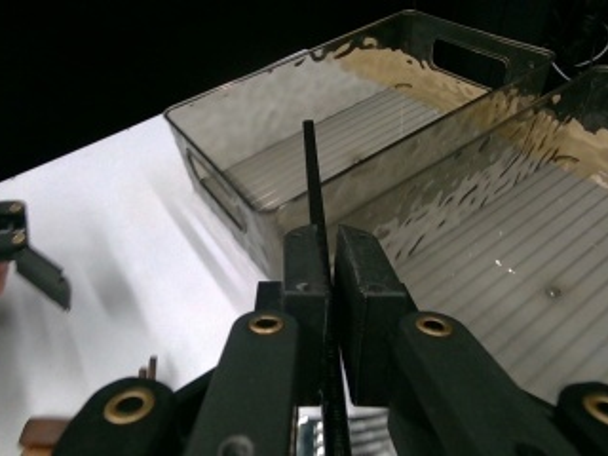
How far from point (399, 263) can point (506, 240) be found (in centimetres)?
7.5

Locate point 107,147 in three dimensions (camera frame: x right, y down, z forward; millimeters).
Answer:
(-211, -86, 431)

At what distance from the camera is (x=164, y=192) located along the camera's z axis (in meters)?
0.37

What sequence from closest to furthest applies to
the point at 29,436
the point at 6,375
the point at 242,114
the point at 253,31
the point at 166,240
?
the point at 29,436 < the point at 6,375 < the point at 166,240 < the point at 242,114 < the point at 253,31

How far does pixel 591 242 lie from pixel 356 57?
25.2 cm

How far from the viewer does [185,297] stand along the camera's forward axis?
287 mm

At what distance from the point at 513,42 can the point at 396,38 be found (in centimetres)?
11.7

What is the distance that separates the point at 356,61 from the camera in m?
0.40

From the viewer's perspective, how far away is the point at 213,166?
0.850ft

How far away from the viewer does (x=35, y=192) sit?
38.9 centimetres

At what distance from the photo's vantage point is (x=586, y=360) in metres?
0.23

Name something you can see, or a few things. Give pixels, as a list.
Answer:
- black chopstick (310, 171)

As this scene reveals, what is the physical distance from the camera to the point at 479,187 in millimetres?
293

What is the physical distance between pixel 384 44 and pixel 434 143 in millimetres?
180

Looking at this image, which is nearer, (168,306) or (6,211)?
(6,211)

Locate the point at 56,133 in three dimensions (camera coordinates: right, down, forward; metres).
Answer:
(-0.333, -0.126, 0.537)

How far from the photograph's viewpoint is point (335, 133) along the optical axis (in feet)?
1.30

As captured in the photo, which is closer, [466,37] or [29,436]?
[29,436]
